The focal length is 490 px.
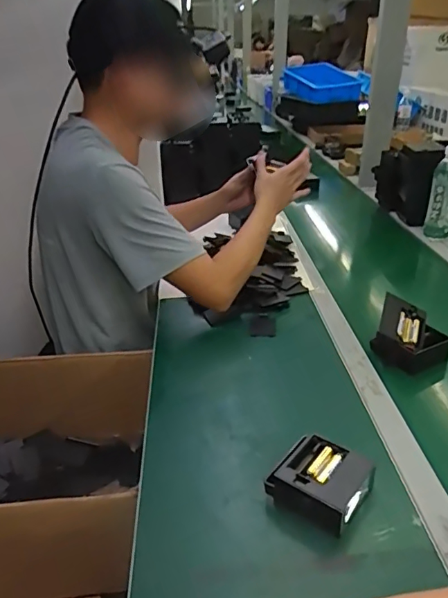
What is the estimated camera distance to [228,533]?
0.504m

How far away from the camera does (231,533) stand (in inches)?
19.84

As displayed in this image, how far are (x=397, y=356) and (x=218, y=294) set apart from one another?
0.317 metres

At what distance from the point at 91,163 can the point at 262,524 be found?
62.0cm

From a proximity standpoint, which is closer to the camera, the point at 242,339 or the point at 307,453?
the point at 307,453

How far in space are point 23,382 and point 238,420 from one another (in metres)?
0.454

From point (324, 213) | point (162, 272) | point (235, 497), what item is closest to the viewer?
point (235, 497)

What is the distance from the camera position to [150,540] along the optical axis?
50.3cm

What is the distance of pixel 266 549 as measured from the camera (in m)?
0.485

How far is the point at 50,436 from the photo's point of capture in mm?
938

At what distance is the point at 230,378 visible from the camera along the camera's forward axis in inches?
29.08

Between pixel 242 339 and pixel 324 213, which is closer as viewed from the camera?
pixel 242 339

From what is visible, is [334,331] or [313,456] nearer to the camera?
[313,456]

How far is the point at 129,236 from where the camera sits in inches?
32.66

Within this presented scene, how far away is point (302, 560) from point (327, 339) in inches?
15.90

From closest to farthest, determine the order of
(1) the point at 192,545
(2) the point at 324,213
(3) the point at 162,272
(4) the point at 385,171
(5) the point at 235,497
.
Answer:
(1) the point at 192,545 < (5) the point at 235,497 < (3) the point at 162,272 < (4) the point at 385,171 < (2) the point at 324,213

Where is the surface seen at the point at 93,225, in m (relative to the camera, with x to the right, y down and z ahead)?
(-0.226, -0.127, 0.862)

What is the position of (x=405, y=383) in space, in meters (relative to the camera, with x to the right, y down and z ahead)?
(0.287, 0.134, 0.762)

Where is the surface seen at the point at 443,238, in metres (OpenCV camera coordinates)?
(0.559, -0.155, 1.237)

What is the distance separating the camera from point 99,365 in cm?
88.4

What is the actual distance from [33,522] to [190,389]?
258 mm

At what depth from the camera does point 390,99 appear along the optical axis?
1637 mm

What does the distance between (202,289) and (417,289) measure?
2.052ft
